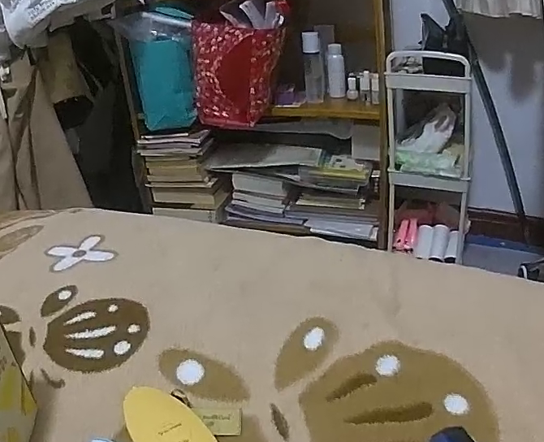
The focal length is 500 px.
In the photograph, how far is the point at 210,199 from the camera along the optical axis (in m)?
1.371

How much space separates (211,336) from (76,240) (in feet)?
1.002

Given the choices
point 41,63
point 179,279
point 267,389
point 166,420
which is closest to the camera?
point 166,420

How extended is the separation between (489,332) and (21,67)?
125.9cm

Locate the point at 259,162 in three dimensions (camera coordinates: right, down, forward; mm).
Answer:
(-32, -155, 1316)

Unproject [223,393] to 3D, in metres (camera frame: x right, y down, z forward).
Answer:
(-0.040, 0.147, 0.409)

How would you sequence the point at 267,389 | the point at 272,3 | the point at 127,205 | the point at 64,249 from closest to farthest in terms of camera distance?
1. the point at 267,389
2. the point at 64,249
3. the point at 272,3
4. the point at 127,205

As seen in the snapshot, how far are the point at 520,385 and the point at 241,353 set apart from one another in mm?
259

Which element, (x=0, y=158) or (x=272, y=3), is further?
(x=0, y=158)

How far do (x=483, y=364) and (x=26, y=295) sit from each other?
0.507m

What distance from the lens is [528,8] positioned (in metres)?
0.959

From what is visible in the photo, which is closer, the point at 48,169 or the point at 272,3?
the point at 272,3

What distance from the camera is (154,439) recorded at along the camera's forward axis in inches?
13.50

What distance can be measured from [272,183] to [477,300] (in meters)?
0.875

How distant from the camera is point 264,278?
0.560m

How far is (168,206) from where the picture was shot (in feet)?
4.643

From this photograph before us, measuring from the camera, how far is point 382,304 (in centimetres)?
50.4

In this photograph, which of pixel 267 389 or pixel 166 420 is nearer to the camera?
pixel 166 420

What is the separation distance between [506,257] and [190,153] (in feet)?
3.089

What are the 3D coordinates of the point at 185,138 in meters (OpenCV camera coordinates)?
(-0.224, -0.220, 1.302)

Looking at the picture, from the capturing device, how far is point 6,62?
116.5cm

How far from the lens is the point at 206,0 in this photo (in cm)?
115.5

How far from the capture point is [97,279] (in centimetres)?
56.9
